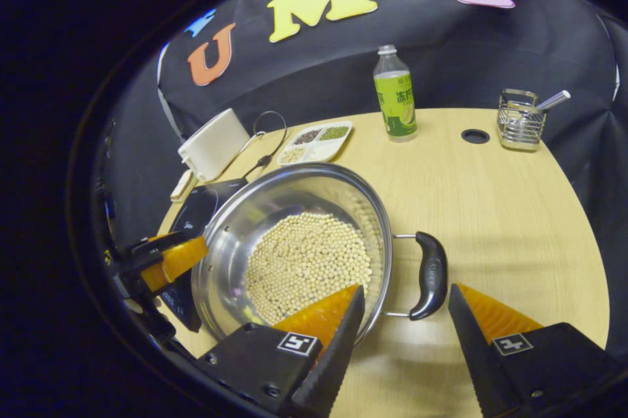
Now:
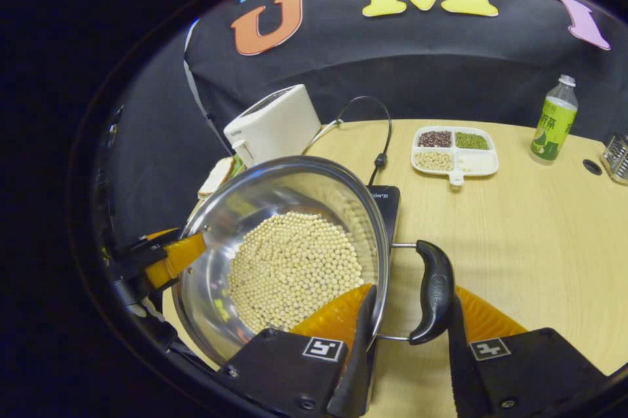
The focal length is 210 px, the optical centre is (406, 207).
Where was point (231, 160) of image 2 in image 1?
[190, 172]
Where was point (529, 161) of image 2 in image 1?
[385, 141]
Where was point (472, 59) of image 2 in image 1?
[357, 58]
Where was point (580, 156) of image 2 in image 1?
[460, 128]
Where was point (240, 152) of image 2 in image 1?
[190, 166]
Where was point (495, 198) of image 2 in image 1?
hidden
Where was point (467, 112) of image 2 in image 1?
[365, 107]
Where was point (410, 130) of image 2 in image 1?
[300, 132]
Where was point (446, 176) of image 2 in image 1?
hidden
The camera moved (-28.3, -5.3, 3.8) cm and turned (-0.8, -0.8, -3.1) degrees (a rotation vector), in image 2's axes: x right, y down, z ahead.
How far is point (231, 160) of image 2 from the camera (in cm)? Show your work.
In image 1: (190, 172)
Lens distortion: too large to triangulate
Depth ≈ 38.5 cm
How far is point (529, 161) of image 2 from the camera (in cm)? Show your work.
In image 1: (385, 141)
Lens distortion: too large to triangulate
Depth ≈ 36.7 cm
